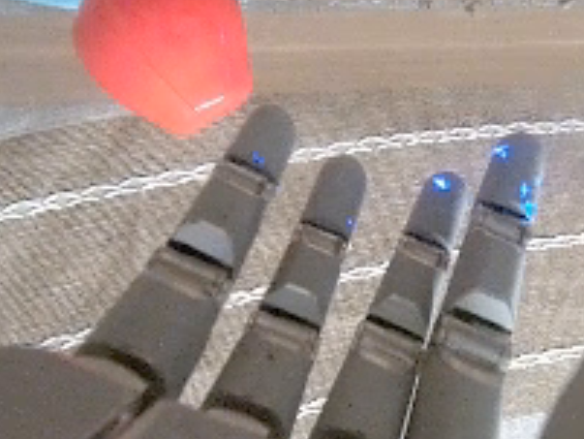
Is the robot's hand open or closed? open
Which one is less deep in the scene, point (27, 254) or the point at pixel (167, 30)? point at pixel (167, 30)
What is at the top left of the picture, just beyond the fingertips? a smooth, rounded red-orange object
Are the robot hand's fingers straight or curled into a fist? The fingers are mostly straight and stretched out.
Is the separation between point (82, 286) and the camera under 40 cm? nope
